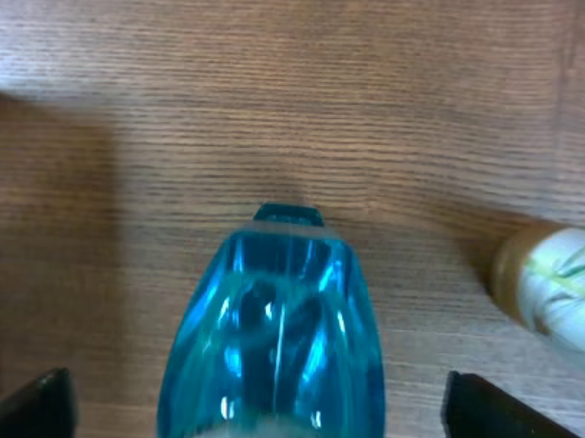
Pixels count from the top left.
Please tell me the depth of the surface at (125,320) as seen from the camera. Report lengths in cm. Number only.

20.6

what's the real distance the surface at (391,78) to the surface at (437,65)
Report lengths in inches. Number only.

0.8

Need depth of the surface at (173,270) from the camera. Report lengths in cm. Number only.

20.4

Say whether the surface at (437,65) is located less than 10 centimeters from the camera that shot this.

No

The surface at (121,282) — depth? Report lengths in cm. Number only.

20.4

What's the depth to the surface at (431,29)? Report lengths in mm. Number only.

198

